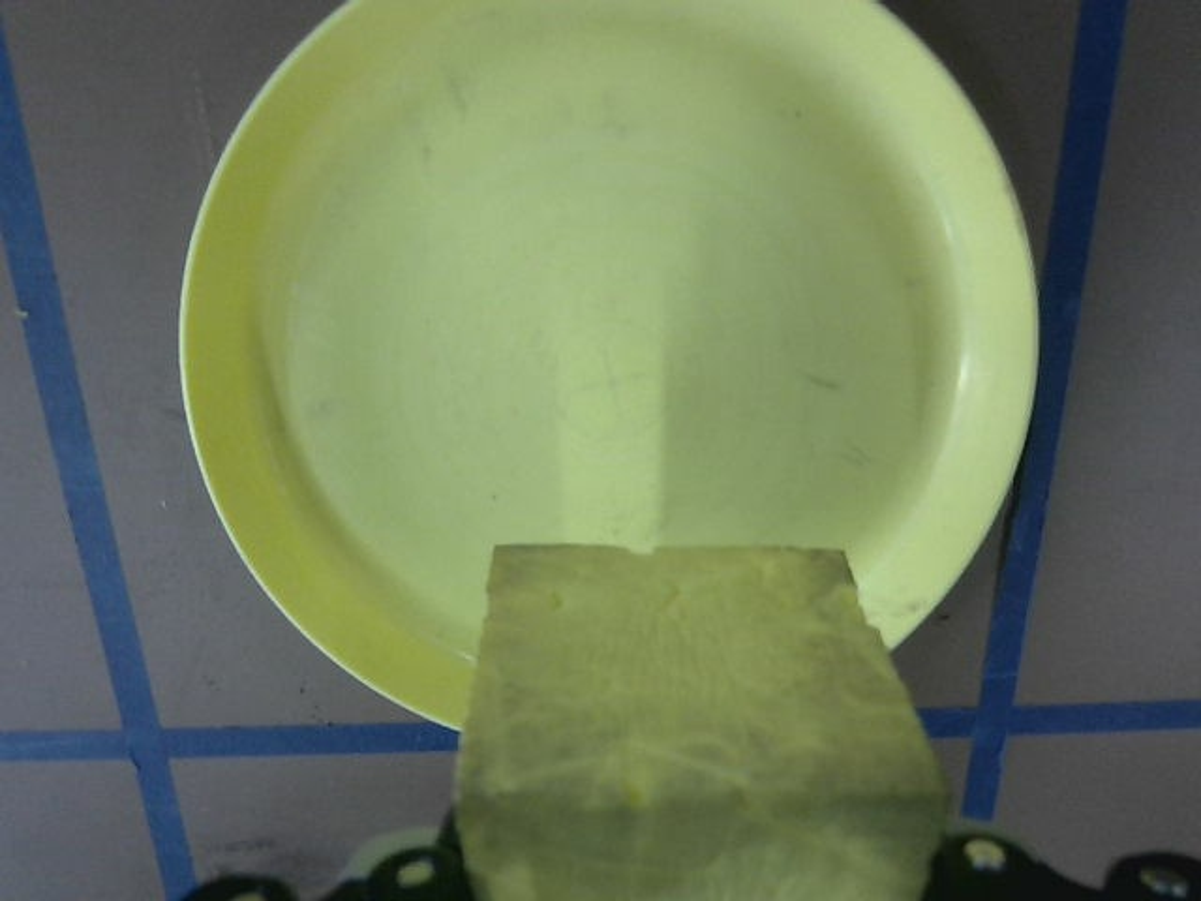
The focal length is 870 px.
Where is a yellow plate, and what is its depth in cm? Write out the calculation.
Pixel: (640, 273)
Edges: (182, 363), (1034, 363)
Apparent size = 1034 - 182 = 852 px
Actual size ≈ 18.5 cm
Depth = focal length × actual size / apparent size = 870 × 18.5 / 852 = 18.9 cm
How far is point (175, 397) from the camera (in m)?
0.21
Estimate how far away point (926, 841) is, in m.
0.11
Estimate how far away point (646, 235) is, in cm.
19.4
